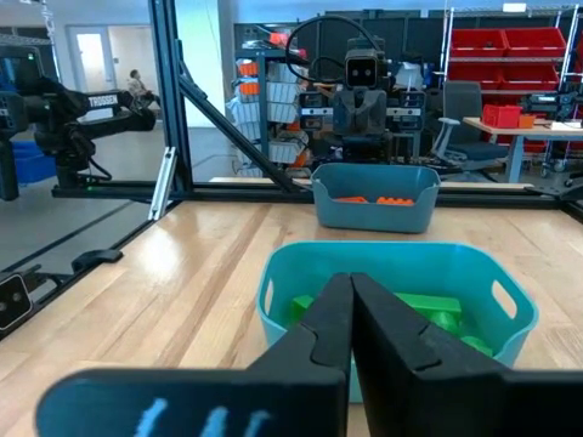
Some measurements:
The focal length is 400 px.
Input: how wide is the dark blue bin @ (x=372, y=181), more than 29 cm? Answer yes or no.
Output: No.
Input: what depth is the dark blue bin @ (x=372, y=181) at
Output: 70 cm.
